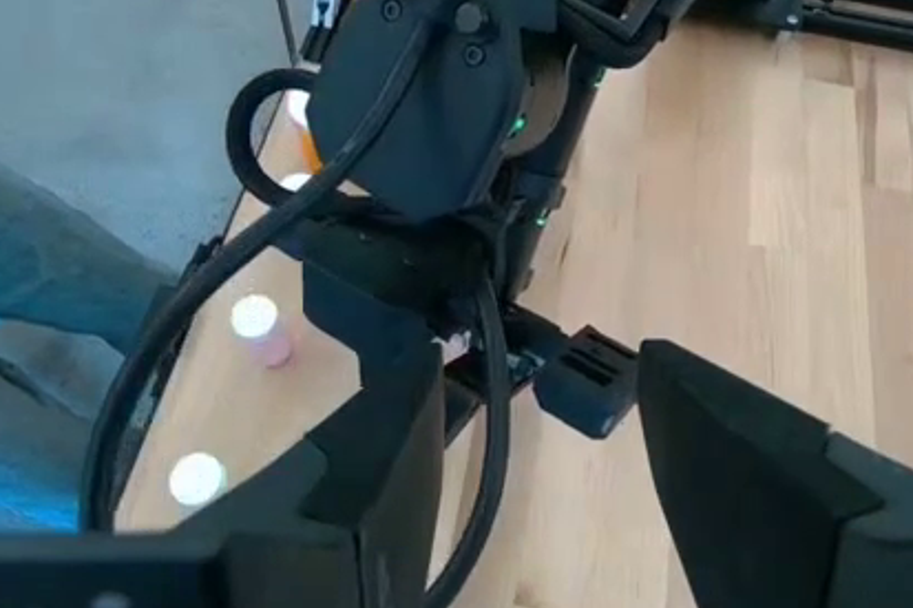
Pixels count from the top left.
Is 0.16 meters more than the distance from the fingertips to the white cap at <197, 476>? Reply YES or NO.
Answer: NO
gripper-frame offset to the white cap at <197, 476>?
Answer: left by 0.160 meters, down by 0.185 meters and forward by 0.210 meters
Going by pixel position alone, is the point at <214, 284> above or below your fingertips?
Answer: above
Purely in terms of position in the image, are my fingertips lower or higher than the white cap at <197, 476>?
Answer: higher
